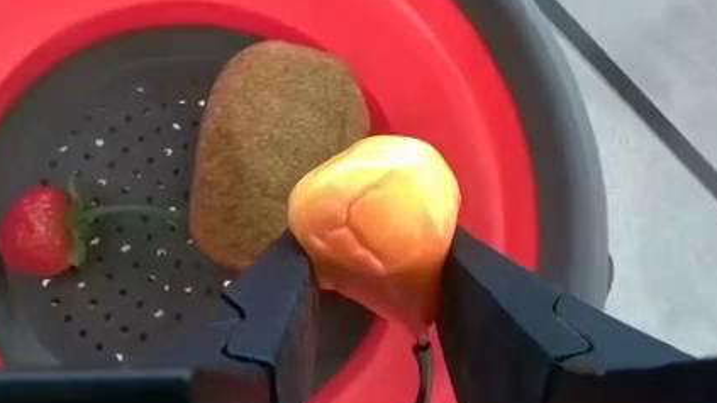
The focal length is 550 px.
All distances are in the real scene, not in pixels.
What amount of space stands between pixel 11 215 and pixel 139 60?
6.5 cm

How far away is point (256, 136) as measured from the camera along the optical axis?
0.481 feet

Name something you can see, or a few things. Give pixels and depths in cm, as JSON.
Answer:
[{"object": "small orange-yellow fruit", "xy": [375, 226], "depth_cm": 8.9}, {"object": "kiwi", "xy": [273, 138], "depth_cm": 14.7}, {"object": "strawberry", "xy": [36, 231], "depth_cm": 15.7}]

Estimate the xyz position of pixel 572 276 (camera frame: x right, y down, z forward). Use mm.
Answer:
(56, 20, 149)

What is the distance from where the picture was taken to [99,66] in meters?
0.18

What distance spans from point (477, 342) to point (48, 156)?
150mm

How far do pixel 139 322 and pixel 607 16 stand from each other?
1.75 metres

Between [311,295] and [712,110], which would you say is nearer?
[311,295]

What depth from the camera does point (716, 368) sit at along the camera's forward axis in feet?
0.13

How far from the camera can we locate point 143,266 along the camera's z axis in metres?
0.18

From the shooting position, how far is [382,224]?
0.291ft

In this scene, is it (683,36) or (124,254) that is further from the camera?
(683,36)

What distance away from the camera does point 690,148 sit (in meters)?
1.59

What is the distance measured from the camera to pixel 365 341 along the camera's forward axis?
18.0 cm

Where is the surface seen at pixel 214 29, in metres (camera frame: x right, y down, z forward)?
(-0.052, -0.062, 0.193)

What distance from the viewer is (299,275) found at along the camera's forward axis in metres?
0.08

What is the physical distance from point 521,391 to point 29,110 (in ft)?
0.55

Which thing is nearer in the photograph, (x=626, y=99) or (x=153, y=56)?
(x=153, y=56)
